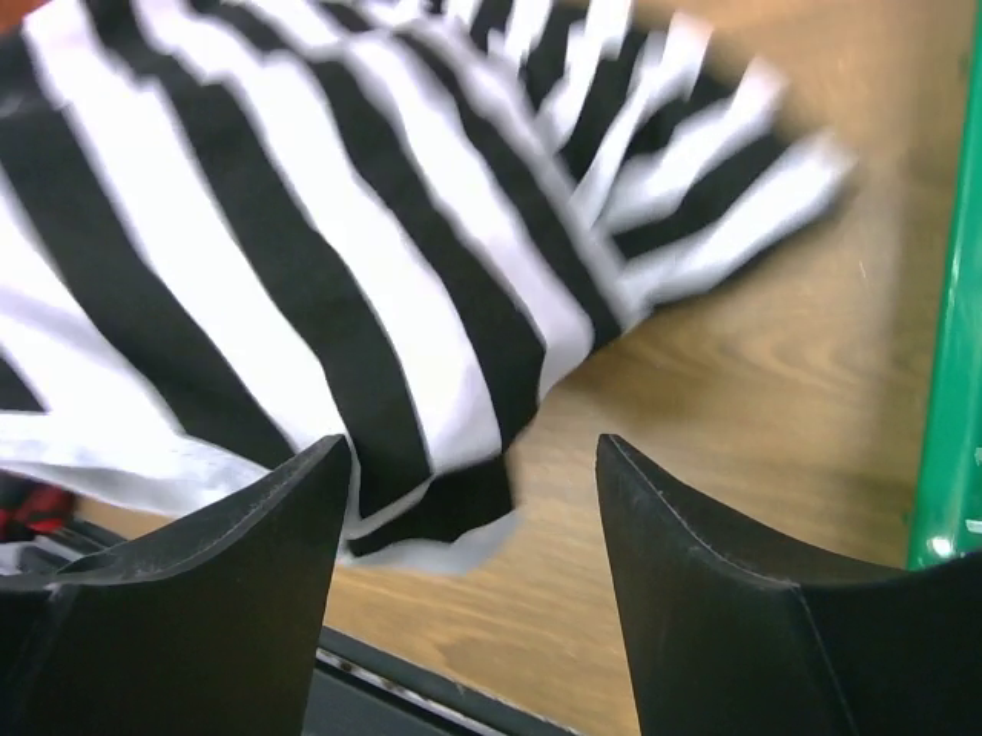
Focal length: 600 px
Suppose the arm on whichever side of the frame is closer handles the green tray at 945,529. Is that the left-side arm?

no

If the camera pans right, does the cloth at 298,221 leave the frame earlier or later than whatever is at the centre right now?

earlier

